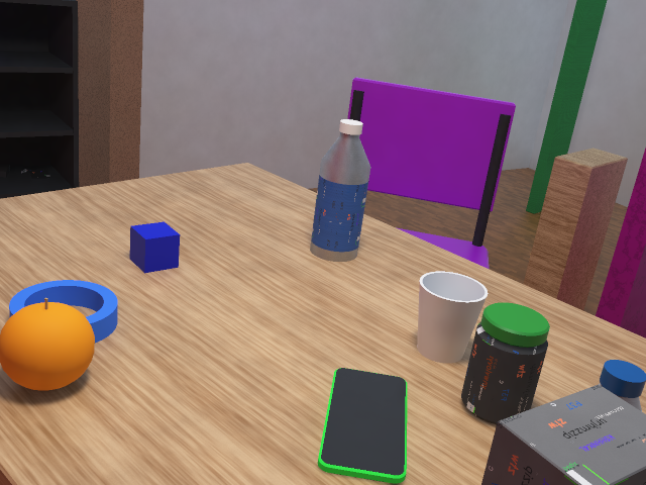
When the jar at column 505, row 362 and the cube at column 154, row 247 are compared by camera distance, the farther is the cube.
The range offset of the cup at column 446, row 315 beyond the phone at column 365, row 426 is 10 centimeters.
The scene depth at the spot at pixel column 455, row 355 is 77 centimeters.
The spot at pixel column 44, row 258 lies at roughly 89 centimeters from the camera.
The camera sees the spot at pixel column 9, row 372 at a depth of 62 centimeters.
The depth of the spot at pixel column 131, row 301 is 81 centimeters.
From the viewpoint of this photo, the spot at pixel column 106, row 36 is 237 centimeters away.
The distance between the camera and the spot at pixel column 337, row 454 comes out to 60 centimeters.
